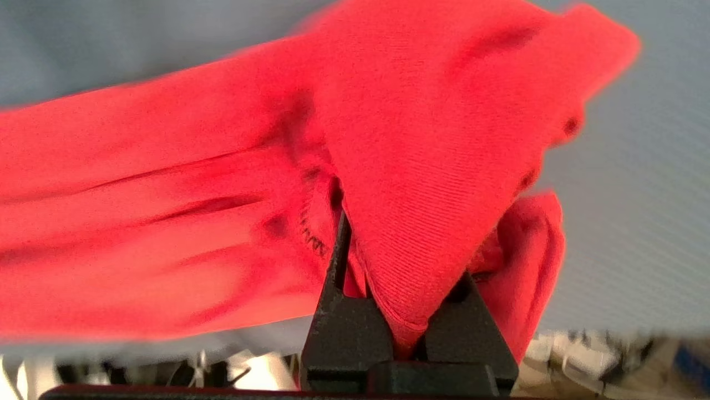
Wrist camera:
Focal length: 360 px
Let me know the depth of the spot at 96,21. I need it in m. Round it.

0.19 m.

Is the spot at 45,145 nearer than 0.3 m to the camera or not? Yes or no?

yes

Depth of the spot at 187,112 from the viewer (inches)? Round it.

Maybe 7 in.

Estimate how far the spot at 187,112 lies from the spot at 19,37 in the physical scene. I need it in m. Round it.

roughly 0.11 m

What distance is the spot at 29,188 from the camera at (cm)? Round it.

19 cm or so.

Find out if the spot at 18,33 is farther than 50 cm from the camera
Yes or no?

no

